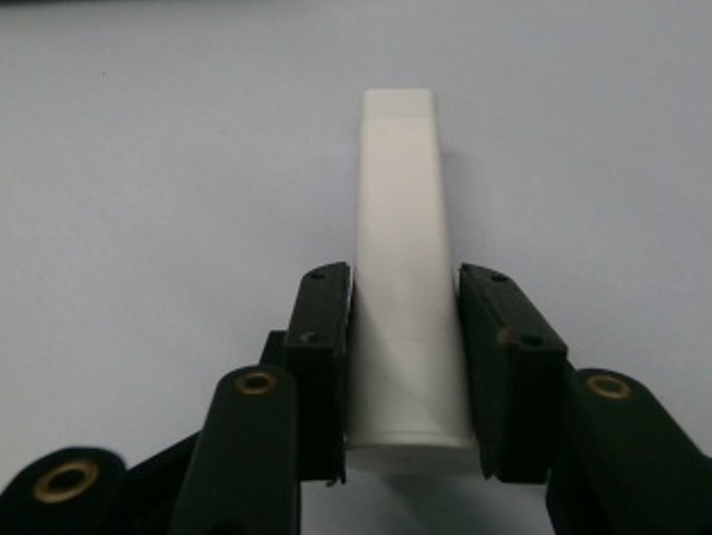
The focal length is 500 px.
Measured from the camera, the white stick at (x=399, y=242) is 10.6 centimeters away.
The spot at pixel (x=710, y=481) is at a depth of 5.4 centimeters.
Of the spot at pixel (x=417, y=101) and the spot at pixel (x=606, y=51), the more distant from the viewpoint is the spot at pixel (x=606, y=51).
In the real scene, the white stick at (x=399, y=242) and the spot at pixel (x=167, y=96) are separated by 10.4 centimeters, point to point.
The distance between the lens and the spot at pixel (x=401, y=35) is 17.0 centimeters.
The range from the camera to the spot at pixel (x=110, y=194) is 14.4 centimeters.
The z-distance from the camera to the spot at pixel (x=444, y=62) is 16.2 centimeters.
